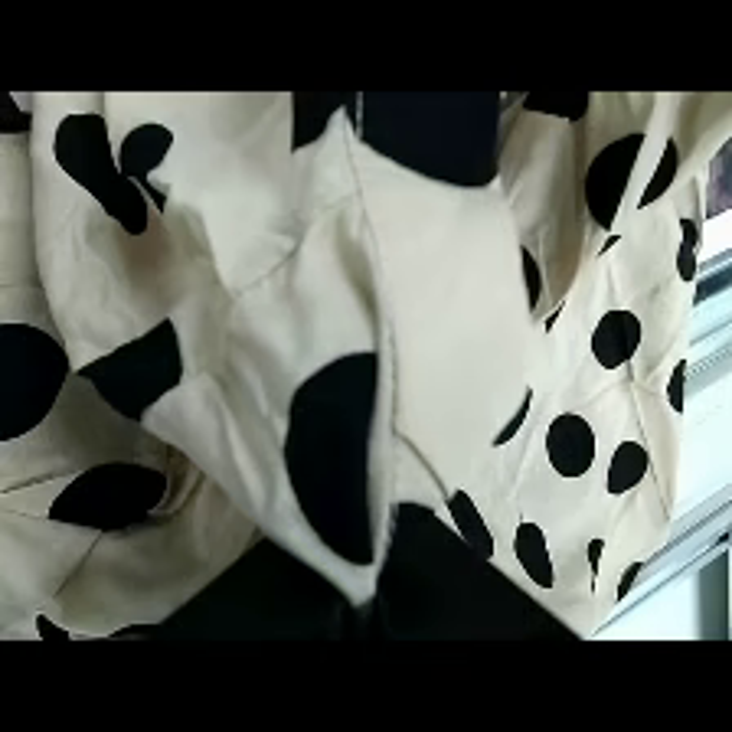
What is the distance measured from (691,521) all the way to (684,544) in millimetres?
14

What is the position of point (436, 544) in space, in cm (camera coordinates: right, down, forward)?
(1.6, 2.8, 13.4)

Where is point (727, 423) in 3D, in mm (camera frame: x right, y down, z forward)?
(204, 23, 414)

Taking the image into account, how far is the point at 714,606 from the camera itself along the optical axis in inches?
17.97

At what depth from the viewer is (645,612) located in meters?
0.418

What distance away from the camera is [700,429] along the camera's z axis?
405mm

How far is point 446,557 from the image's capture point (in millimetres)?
129

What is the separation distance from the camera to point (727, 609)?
465mm

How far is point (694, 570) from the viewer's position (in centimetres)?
42.5

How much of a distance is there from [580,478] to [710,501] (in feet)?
0.433

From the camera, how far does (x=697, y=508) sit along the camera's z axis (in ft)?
1.384

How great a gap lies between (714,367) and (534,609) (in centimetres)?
33.0

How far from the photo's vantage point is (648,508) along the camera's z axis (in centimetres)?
37.3

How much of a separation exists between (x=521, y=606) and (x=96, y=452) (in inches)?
5.02

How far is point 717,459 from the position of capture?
0.419 metres

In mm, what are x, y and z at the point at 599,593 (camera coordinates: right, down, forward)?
(123, 102, 375)

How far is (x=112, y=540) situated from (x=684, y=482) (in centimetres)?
31.8

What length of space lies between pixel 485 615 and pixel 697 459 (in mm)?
340
